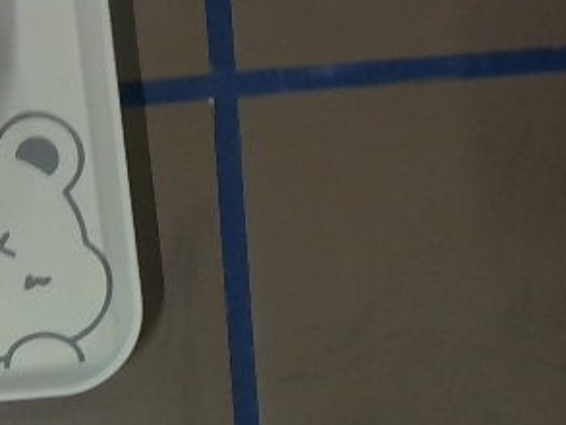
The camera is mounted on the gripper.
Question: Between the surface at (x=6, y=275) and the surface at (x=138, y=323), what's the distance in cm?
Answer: 5.6 cm

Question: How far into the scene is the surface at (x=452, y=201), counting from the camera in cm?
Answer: 35.4 cm

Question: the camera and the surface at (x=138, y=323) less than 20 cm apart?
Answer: no

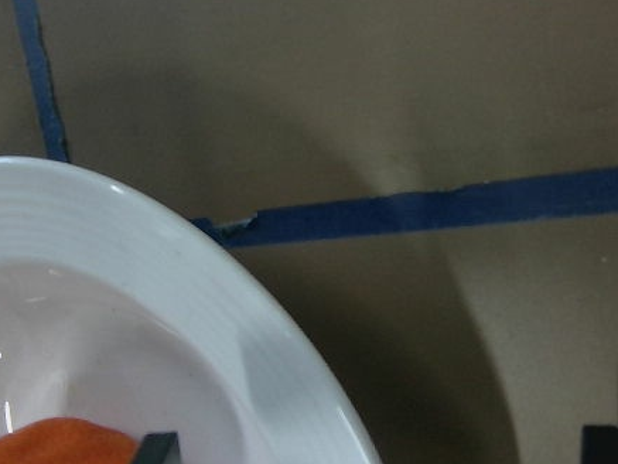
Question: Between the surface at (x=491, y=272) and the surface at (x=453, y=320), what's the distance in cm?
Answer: 1.6 cm

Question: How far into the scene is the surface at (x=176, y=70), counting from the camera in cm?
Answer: 18.3 cm

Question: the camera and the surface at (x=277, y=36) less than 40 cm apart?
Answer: yes

